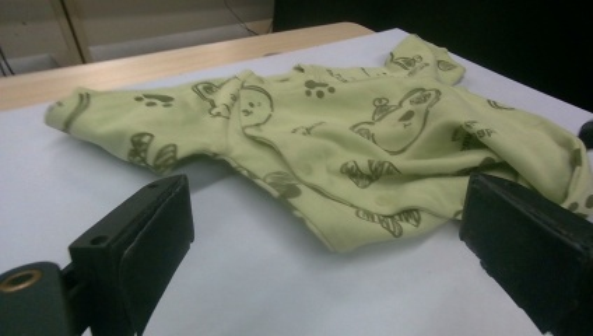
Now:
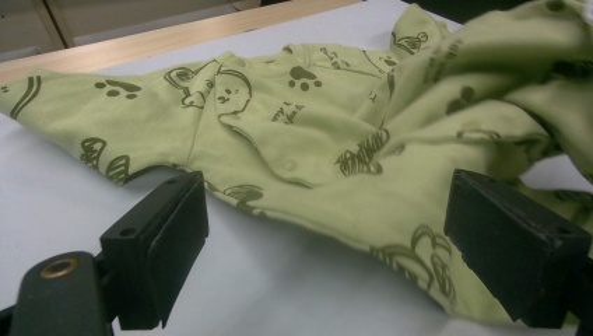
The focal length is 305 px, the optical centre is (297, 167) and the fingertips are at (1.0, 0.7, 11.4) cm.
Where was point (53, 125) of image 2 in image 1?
[104, 127]
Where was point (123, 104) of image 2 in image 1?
[161, 111]
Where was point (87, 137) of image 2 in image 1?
[136, 133]
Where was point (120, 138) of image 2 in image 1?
[165, 133]
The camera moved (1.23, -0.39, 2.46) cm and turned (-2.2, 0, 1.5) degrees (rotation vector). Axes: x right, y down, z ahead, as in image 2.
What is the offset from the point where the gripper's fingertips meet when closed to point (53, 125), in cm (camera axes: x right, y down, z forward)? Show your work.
In image 1: (104, 127)
Lens distortion: small
With the camera's turn undone = (104, 127) rotated by (2.2, 0, -1.5) degrees = (102, 120)
Parallax in x = 102 - 53 = 49 px
Pixels from centre = 102 - 297 = -195 px
Depth = (focal length × move right - pixels from centre × move ahead) / parallax = (305 × 1.23 - (-195) × 2.46) / 49 = (375.15 - (-479.7)) / 49 = 854.85 / 49 = 17.4 cm
Right of the camera ≈ -14.1 cm
Down from the camera ≈ -2.4 cm
Offset = (right, down, depth) - fingertips = (-14.1, -2.4, 17.4) - (1.0, 0.7, 11.4) = (-15.1, -3.1, 6.0) cm
Between the fingers? no
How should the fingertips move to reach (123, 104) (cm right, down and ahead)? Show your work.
In image 1: (161, 111)
Lens distortion: small
With the camera's turn undone = (161, 111) rotated by (2.2, 0, -1.5) degrees = (158, 102)
Parallax in x = 158 - 123 = 35 px
Pixels from centre = 158 - 297 = -139 px
Depth = (focal length × move right - pixels from centre × move ahead) / parallax = (305 × 1.23 - (-139) × 2.46) / 35 = (375.15 - (-341.94)) / 35 = 717.09 / 35 = 20.5 cm
Right of the camera = (x - centre x) × depth / focal length = (123 - 297) × 20.5 / 305 = -11.7 cm
Down from the camera = (y - centre y) × depth / focal length = (104 - 167) × 20.5 / 305 = -4.2 cm
Offset = (right, down, depth) - fingertips = (-11.7, -4.2, 20.5) - (1.0, 0.7, 11.4) = (-12.7, -4.9, 9.1) cm
Between the fingers? no
